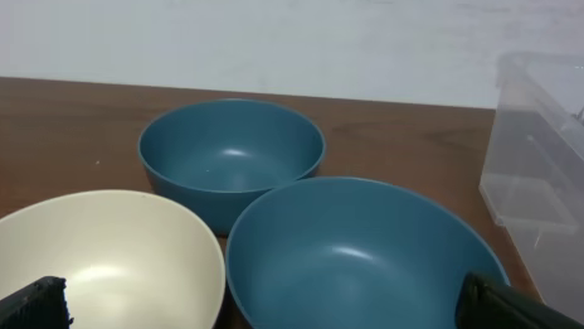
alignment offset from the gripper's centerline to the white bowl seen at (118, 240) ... left: 0.100 m, then down: 0.119 m
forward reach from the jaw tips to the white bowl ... 0.171 m
